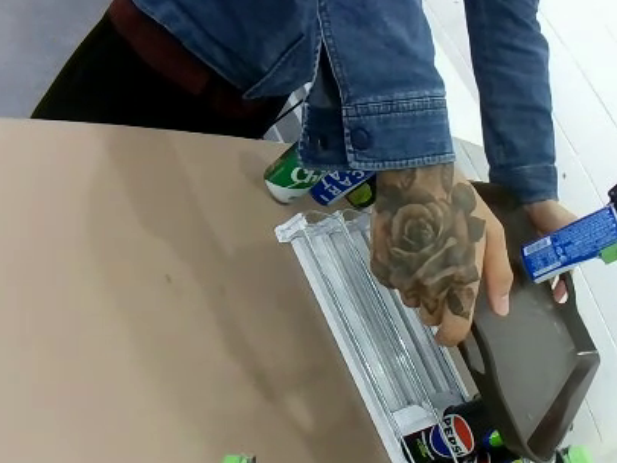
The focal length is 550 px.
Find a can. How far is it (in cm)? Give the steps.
Pixel: (288, 180)
Edges: (275, 160), (306, 194)
Size in pixels = sqrt((306 - 275)^2 + (194 - 160)^2) = 46 px
Real size ≈ 5.4 cm
Distance = focal length * real size / size in pixels = 550 * 5.4 / 46 = 64.6 cm
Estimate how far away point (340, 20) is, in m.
0.360
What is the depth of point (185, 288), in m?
0.484
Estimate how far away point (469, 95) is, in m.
1.716
